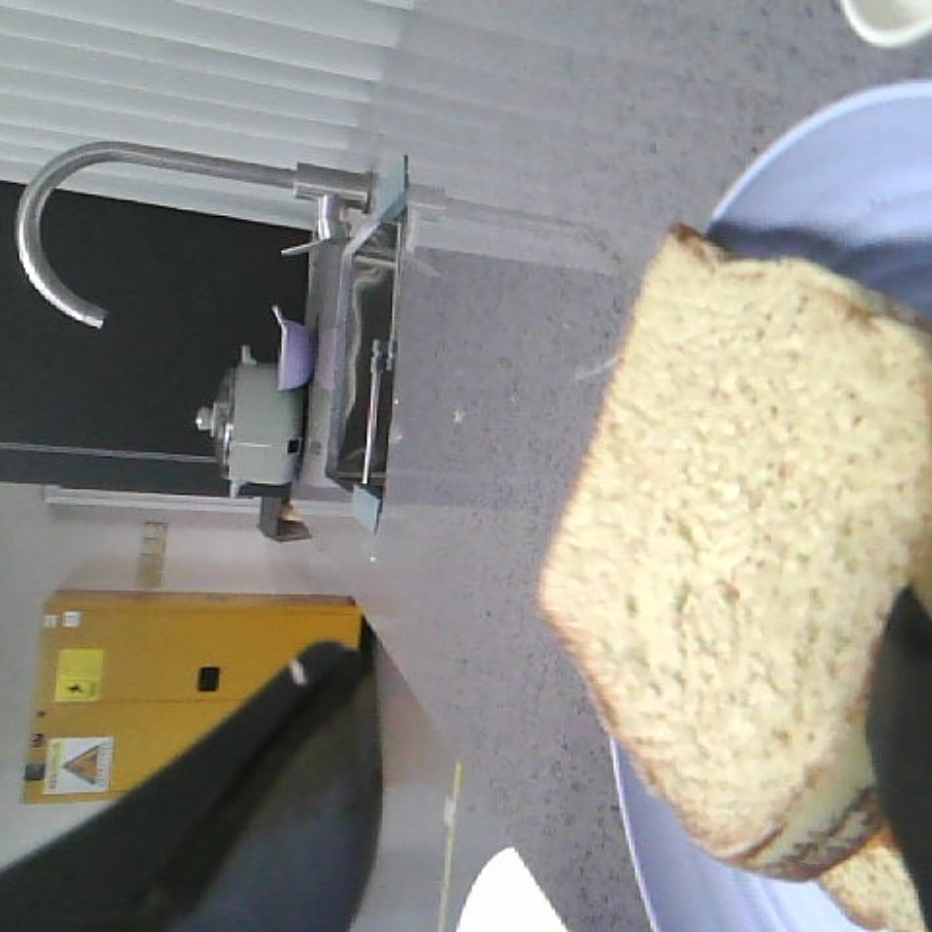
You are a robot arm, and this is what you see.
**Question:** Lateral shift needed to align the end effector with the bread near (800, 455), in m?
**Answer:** Right by 0.035 metres

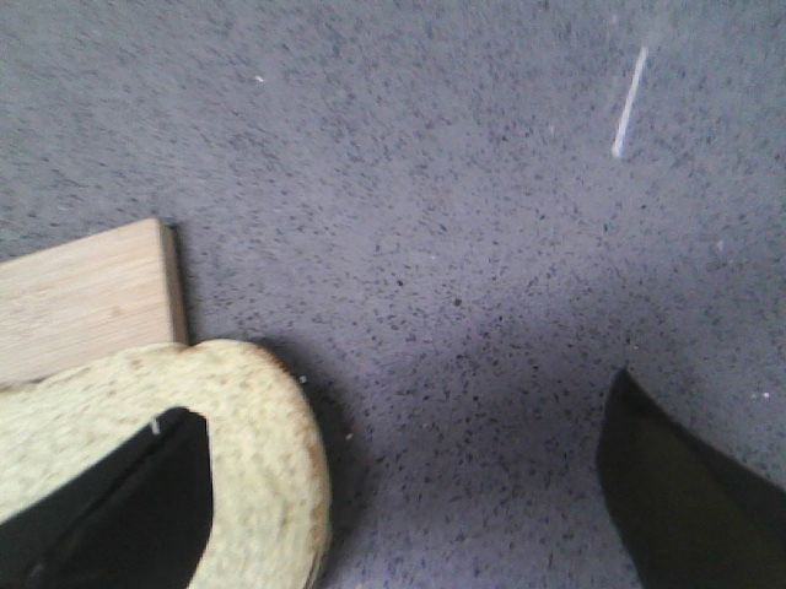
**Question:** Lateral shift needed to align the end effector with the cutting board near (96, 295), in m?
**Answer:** Left by 0.133 metres

